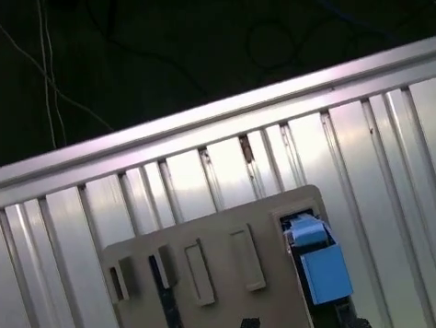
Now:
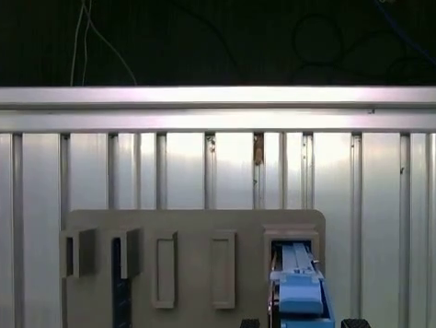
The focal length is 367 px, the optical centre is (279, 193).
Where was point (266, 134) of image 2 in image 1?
[249, 134]
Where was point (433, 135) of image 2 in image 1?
[388, 94]
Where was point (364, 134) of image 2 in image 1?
[330, 109]
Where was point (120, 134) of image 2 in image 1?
[127, 172]
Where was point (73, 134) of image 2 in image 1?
[88, 183]
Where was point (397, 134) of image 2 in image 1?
[358, 102]
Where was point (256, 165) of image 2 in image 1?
[248, 163]
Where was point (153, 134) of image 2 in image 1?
[154, 164]
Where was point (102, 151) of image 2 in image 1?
[116, 190]
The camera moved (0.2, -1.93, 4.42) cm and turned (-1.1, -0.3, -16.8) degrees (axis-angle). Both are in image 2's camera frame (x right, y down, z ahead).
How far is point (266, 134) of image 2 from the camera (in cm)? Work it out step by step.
In image 1: (249, 134)
Lens distortion: small
With the camera's turn undone = (249, 134) rotated by (1.1, 0.3, 16.8) degrees = (270, 121)
Parallax in y = 121 - 134 = -13 px
Pixels from centre = 121 - 193 = -72 px
Depth = (focal length * move down - pixels from centre * move ahead) / parallax = (367 * (-1.93) - (-72) * 4.42) / (-13) = (-708.31 - (-318.24)) / (-13) = -390.07 / (-13) = 30.0 cm
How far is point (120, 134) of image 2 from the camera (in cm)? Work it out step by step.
In image 1: (127, 172)
Lens distortion: small
With the camera's turn undone = (127, 172) rotated by (1.1, 0.3, 16.8) degrees = (142, 122)
Parallax in x = 142 - 120 = 22 px
Pixels from centre = 142 - 279 = -137 px
Depth = (focal length * move right - pixels from centre * move ahead) / parallax = (367 * 0.2 - (-137) * 4.42) / 22 = (73.4 - (-605.54)) / 22 = 678.94 / 22 = 30.9 cm
